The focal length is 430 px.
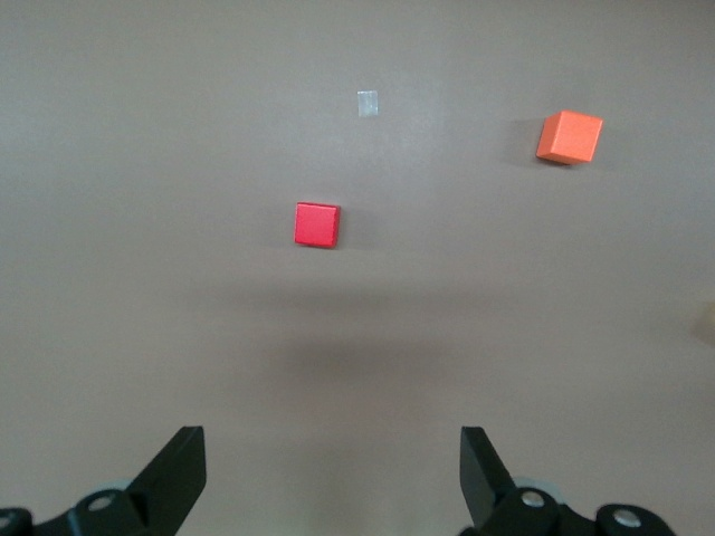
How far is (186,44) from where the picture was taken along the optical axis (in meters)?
0.528

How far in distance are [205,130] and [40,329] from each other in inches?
14.47

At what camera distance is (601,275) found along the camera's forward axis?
0.567 metres

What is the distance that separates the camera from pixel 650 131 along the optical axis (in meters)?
0.532

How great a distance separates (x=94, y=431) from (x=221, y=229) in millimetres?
362

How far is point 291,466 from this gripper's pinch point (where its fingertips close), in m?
0.525

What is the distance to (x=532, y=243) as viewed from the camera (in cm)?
56.2

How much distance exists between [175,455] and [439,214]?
476mm

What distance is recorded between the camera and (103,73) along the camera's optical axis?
536 millimetres

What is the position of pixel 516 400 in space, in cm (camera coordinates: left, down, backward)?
(-21.8, 17.8, -60.3)

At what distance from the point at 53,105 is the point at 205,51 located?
209mm

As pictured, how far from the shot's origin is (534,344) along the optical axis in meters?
0.587

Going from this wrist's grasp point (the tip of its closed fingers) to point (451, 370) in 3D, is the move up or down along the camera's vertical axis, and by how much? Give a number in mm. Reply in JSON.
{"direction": "down", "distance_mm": 72}

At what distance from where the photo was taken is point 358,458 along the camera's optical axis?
2.053 feet

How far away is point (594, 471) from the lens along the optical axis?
0.620 meters

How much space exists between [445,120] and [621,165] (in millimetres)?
230

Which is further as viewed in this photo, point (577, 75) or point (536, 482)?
point (536, 482)

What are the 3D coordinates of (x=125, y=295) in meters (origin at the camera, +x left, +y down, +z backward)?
(0.322, 0.031, -0.590)

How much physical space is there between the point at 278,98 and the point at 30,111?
0.319 m

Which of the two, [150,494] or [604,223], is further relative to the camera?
[604,223]

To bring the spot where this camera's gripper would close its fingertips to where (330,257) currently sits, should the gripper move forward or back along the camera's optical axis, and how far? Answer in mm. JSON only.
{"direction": "forward", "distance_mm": 409}

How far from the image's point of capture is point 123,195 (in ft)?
1.852

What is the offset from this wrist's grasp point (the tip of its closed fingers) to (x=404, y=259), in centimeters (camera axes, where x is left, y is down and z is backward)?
(-6.8, -8.0, -40.6)

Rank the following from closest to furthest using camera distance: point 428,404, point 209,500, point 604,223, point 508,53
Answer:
point 508,53
point 604,223
point 428,404
point 209,500

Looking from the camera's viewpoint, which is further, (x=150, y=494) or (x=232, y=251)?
(x=232, y=251)

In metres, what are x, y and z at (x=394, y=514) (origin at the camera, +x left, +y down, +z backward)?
(-0.051, 0.360, -0.642)

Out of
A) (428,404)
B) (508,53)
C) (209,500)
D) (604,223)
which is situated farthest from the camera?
(209,500)
